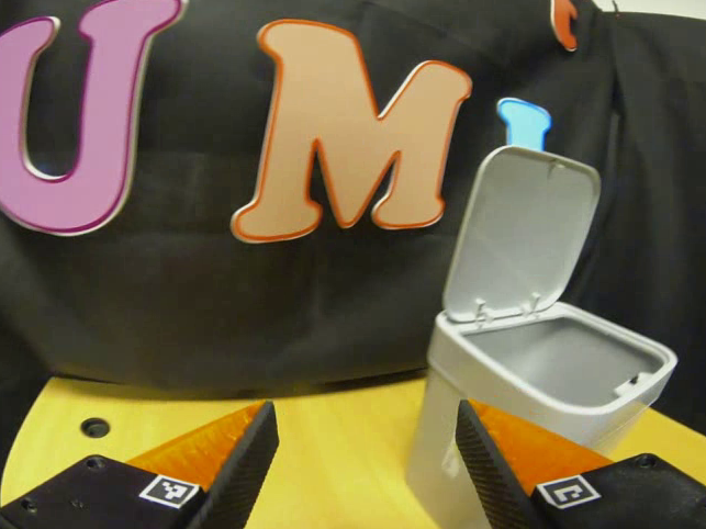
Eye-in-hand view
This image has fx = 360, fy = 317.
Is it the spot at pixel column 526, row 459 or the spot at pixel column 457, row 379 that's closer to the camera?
The spot at pixel column 526, row 459 is in front.
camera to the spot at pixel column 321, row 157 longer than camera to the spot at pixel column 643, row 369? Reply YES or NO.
YES
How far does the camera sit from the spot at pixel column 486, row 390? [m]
The camera is 0.222 m from the spot at pixel column 486, row 390.
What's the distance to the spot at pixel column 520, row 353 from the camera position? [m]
Its depth is about 0.343 m.
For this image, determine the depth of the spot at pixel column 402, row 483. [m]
Looks like 0.381 m.
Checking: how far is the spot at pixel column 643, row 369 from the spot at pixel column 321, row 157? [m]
0.448 m or so.
